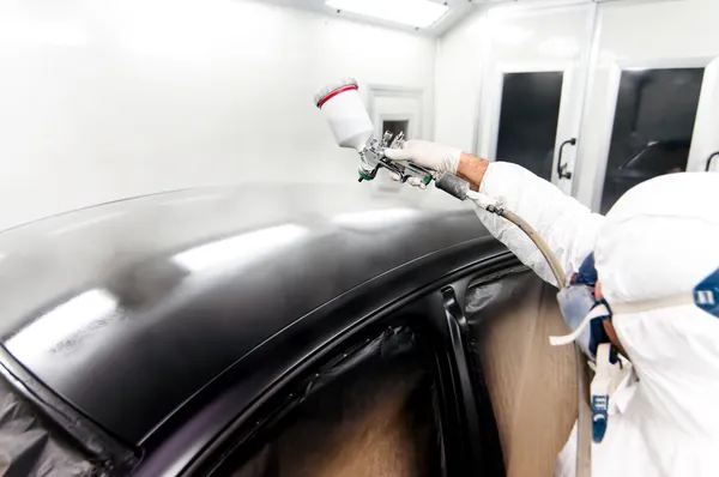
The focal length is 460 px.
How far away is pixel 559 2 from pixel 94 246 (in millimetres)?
2109

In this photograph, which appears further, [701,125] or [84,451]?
[701,125]

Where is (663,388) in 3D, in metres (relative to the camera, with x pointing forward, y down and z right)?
(0.68, 0.22, 0.45)

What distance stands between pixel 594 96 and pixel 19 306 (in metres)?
2.24

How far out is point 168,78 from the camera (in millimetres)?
1261

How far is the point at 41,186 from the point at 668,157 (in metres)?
2.35

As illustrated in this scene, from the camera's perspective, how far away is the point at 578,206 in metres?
1.04

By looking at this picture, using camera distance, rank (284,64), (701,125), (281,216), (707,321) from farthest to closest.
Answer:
(701,125) > (284,64) > (281,216) > (707,321)

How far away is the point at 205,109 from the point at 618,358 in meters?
1.22

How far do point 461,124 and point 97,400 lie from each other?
2.07 m

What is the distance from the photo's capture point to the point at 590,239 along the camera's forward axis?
3.16 feet

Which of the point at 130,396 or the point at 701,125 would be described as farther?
the point at 701,125

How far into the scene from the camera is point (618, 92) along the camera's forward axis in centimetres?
205

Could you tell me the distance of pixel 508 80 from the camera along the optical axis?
231 cm

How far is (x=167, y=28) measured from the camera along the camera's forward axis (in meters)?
1.23

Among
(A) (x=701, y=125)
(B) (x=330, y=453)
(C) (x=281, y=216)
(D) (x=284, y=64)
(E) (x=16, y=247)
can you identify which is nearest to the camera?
(B) (x=330, y=453)

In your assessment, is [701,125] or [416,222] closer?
[416,222]

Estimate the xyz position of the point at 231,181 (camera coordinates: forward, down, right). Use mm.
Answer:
(1461, -181, -406)

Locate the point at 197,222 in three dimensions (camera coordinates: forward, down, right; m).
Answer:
(1.18, -0.04, -0.42)

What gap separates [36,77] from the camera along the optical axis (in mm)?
1043

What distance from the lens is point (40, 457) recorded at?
2.01 ft

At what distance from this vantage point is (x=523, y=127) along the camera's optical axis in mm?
2361

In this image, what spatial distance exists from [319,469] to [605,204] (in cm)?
203
